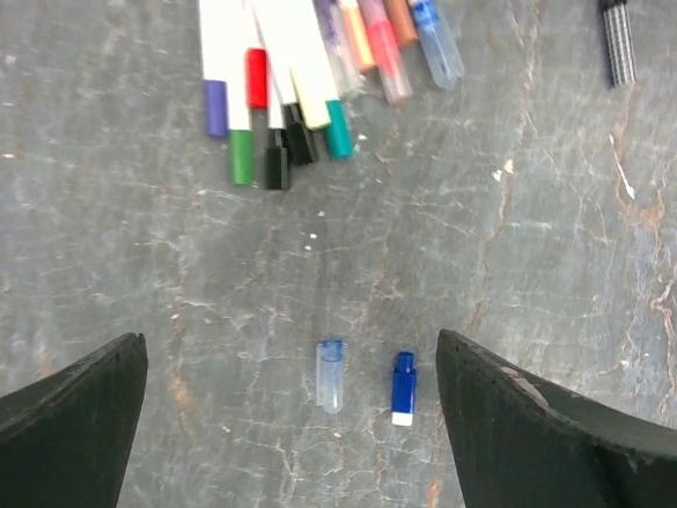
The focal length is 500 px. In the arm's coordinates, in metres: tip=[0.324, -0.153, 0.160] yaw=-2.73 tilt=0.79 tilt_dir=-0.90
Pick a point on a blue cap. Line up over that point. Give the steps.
Blue cap: pixel (405, 373)
Where the gripper would land: (356, 279)
Offset right in the picture: about 0.030 m
Offset up in the picture: about -0.052 m
Picture right, in the arm's axes = (cos(yaw), sin(yaw)) = (cos(-2.73), sin(-2.73)) = (-0.916, -0.400)
Picture up, in the arm's axes = (-sin(yaw), cos(yaw)) = (0.400, -0.916)
Move = offset right * picture right + offset up * picture up = 0.030 * (-0.916, -0.400) + (-0.052) * (0.400, -0.916) = (-0.048, 0.036) m
Goal = tip + move = (0.324, -0.153) + (-0.048, 0.036) = (0.276, -0.117) m
Distance to move = sqrt((-0.048)^2 + 0.036^2) = 0.060 m
Lined up before moving (within 0.02 m)? 0.060 >= 0.02, so no
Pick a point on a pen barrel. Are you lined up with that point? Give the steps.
Pen barrel: pixel (626, 58)
Where the gripper would land: (356, 279)
Offset right in the picture: about 0.131 m
Offset up in the picture: about 0.111 m
Picture right, in the arm's axes = (cos(yaw), sin(yaw)) = (cos(-2.73), sin(-2.73)) = (-0.916, -0.400)
Picture up, in the arm's axes = (-sin(yaw), cos(yaw)) = (0.400, -0.916)
Move = offset right * picture right + offset up * picture up = 0.131 * (-0.916, -0.400) + 0.111 * (0.400, -0.916) = (-0.076, -0.154) m
Goal = tip + move = (0.324, -0.153) + (-0.076, -0.154) = (0.248, -0.307) m
Distance to move = sqrt((-0.076)^2 + (-0.154)^2) = 0.172 m
Lined up (within 0.02 m)? 0.172 >= 0.02, so no
